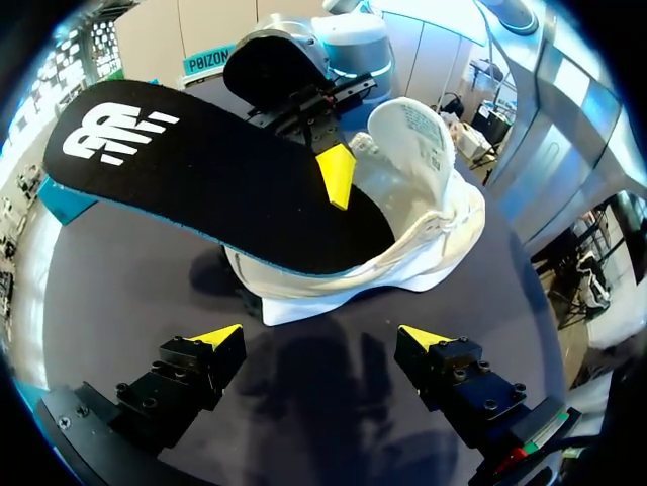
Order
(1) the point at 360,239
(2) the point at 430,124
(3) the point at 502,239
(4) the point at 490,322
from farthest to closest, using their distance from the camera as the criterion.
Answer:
(3) the point at 502,239, (4) the point at 490,322, (1) the point at 360,239, (2) the point at 430,124

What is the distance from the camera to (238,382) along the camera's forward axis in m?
0.153

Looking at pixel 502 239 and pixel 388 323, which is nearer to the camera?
pixel 388 323

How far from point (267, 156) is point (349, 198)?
0.213 ft

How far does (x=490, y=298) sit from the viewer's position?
7.84 inches

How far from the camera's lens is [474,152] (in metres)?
1.540

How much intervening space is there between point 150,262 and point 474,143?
234.0 centimetres

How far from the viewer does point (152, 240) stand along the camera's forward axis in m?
0.219

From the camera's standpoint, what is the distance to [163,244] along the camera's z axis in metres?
0.217

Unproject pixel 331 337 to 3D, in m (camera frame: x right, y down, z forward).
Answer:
(0.008, 0.080, 0.179)

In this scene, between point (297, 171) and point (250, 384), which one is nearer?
point (297, 171)

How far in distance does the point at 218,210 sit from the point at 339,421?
18.5 cm

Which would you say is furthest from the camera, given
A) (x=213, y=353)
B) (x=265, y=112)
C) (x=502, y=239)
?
(x=502, y=239)

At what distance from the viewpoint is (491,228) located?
0.835 ft

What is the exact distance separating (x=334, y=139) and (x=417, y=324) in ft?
0.590

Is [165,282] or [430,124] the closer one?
[430,124]

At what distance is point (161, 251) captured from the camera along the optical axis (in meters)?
0.213

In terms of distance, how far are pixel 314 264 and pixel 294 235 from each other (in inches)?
0.72

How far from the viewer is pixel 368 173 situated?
17.0 cm

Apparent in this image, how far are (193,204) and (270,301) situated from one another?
10.6 cm

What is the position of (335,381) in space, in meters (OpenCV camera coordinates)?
(0.012, 0.115, 0.160)

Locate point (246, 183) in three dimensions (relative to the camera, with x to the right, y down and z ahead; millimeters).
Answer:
(-33, -28, 88)

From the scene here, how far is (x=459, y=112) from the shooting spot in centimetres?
169.9
